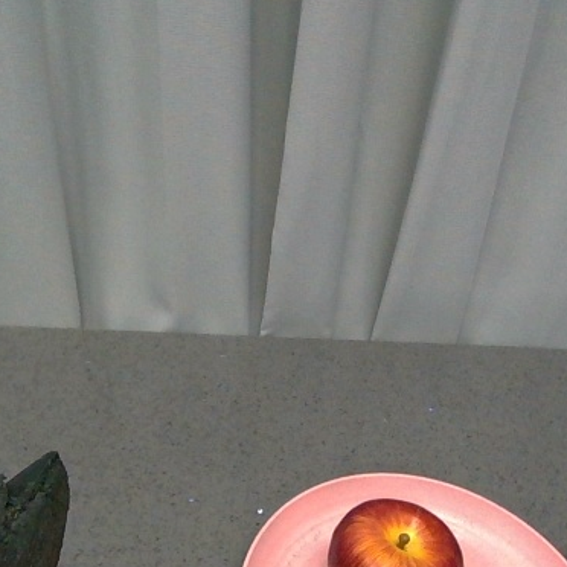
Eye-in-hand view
Query: in the cam frame, jaws up or down toward the apple
Result: down
Query: The apple left of the gripper?
Result: no
Query: Question for the scene: gripper goes 32 centimeters ahead in its facing direction — is the apple still beyond it?
Result: no
